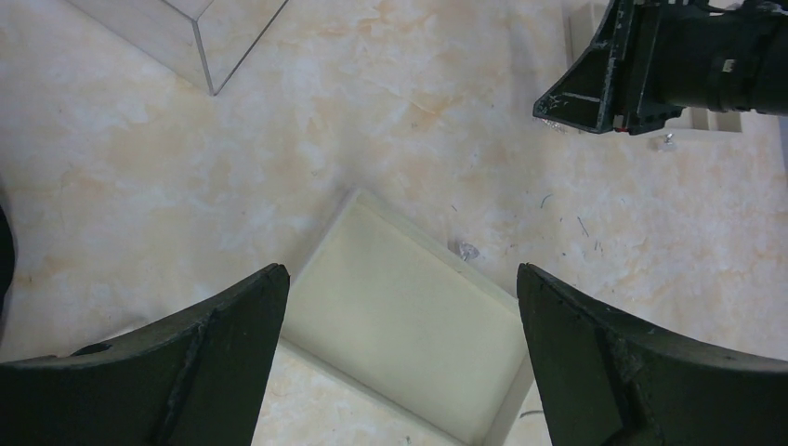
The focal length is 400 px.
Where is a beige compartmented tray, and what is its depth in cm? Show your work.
Pixel: (400, 321)
Endpoints: (375, 398), (462, 262)
Size in the image = √((462 − 375)² + (398 − 262)²) = 161 px
Physical size ≈ 13.5 cm
Depth = focal length × physical size ÷ size in the image = 400 × 13.5 ÷ 161 = 33.5 cm
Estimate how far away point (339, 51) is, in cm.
34.2
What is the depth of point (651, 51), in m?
0.259
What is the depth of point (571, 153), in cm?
42.2
